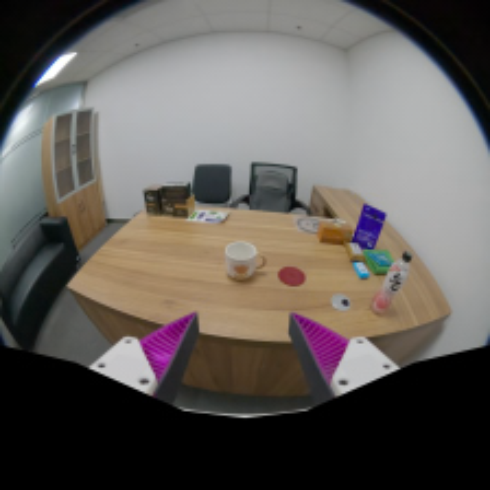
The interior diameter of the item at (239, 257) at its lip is 8.2 cm.
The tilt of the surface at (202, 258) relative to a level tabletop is 0 deg.
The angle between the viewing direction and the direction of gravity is 57 deg.
